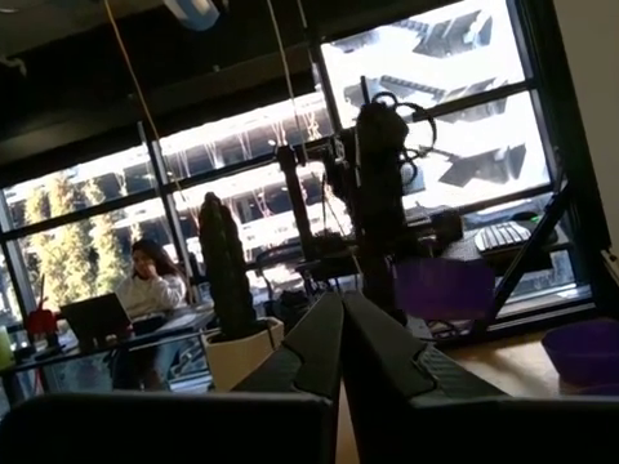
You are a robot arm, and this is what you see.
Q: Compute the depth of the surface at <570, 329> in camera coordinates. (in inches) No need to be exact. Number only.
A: 24
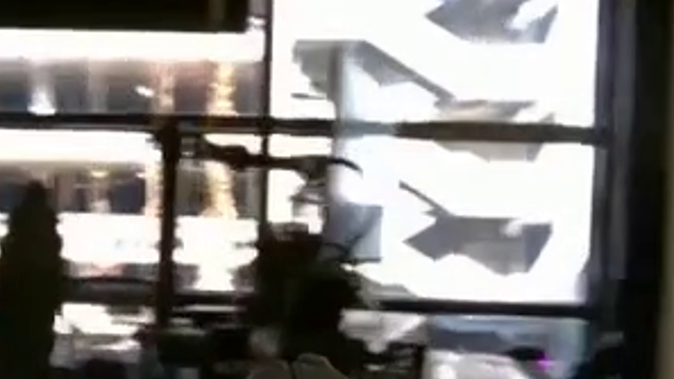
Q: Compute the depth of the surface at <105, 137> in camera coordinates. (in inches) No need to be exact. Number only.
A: 126
